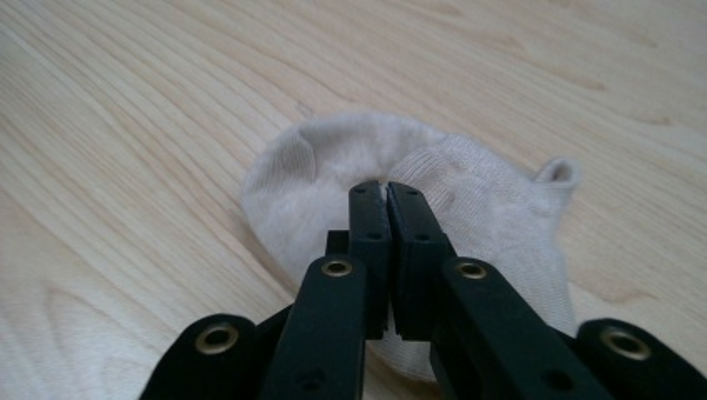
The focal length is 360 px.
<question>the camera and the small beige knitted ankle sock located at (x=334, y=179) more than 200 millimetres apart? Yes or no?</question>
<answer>No</answer>
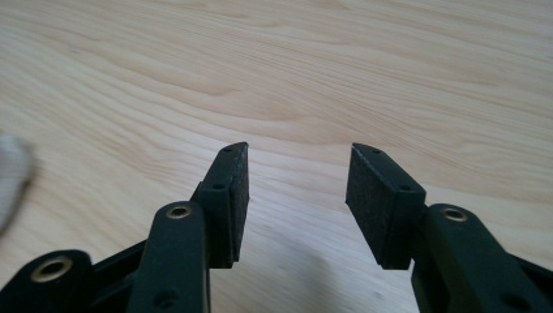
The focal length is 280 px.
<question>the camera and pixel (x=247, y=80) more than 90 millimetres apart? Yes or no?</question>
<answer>Yes</answer>
